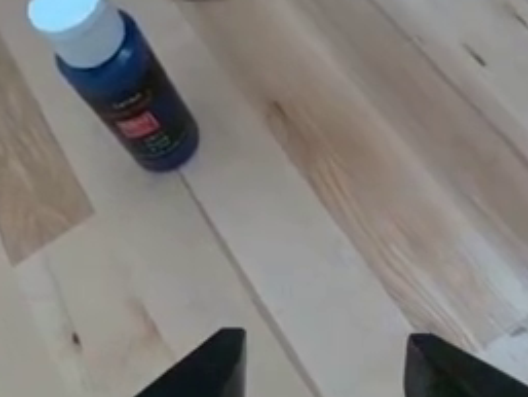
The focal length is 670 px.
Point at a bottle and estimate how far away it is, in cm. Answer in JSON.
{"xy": [111, 68], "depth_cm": 24.1}
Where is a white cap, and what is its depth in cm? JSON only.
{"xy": [74, 15], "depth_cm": 22.1}
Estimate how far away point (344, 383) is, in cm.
25.7
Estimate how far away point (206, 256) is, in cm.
29.0
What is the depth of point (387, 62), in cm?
30.4
